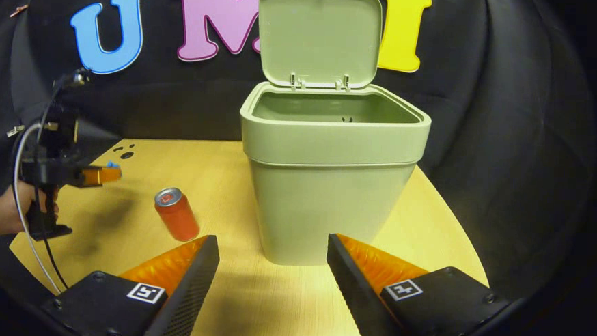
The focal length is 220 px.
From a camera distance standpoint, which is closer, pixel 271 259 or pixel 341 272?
pixel 341 272

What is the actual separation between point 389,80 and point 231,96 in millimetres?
442

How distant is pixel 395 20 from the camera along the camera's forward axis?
0.384 meters

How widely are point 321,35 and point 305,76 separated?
0.081m

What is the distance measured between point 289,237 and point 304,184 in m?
0.110

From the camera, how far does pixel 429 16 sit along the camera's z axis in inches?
14.14

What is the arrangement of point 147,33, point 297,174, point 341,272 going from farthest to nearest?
point 147,33 > point 297,174 > point 341,272

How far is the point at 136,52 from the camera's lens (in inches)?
15.79

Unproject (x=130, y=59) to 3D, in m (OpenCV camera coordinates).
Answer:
(-0.469, -0.343, 0.409)

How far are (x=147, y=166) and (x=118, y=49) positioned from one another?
0.431m

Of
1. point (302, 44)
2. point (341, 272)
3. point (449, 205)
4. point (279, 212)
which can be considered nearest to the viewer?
point (341, 272)

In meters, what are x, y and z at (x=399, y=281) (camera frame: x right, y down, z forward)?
(0.051, 0.064, 0.085)

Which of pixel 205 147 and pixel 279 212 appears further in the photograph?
pixel 205 147

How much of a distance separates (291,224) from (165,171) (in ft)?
1.595

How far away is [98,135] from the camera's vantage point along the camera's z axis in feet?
2.043

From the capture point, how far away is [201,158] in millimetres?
623

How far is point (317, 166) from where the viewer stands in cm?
19.3

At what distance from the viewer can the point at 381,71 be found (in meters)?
0.497

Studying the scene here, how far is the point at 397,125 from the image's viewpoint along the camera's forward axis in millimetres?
169

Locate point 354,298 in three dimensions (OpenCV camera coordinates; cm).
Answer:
(3.1, 7.7, 9.2)

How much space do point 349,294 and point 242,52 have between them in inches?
22.05

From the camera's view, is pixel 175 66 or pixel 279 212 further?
pixel 175 66

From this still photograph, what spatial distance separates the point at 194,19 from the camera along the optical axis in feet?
1.219
